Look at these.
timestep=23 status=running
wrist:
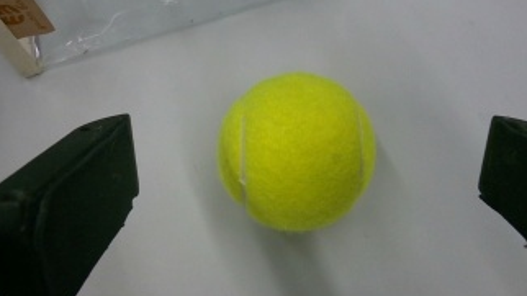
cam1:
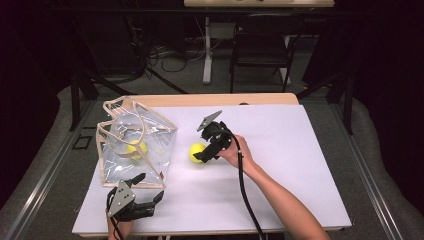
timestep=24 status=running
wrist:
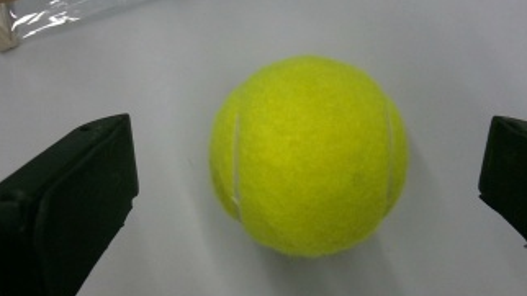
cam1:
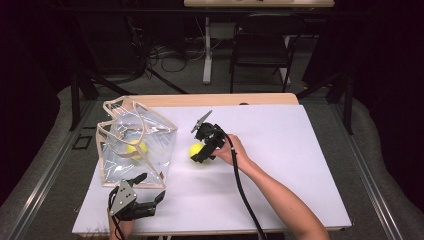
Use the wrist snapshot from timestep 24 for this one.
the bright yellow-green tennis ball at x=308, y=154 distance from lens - 3.6 in
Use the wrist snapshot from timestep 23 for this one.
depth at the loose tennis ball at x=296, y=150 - 4.8 in
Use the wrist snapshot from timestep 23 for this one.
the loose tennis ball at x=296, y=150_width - 2.3 in
